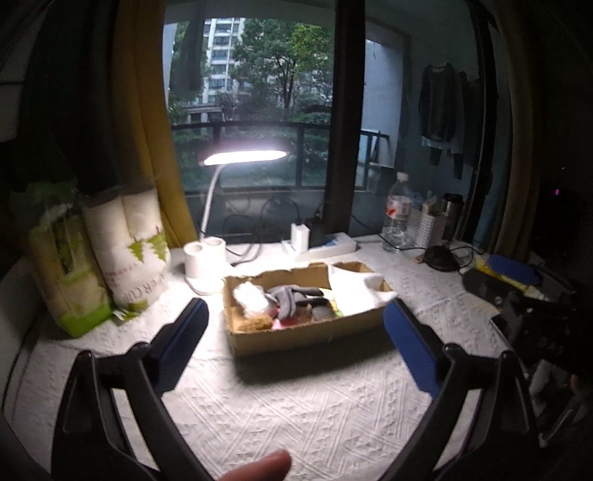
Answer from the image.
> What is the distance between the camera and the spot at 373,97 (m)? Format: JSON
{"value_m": 2.170}
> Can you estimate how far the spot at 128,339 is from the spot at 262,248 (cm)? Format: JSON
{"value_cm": 39.8}
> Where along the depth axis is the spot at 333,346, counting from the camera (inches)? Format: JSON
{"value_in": 12.6}
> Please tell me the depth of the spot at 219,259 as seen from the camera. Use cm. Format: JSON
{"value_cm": 45.0}
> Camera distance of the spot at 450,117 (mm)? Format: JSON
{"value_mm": 1150}
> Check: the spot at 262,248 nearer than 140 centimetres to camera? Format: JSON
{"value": true}
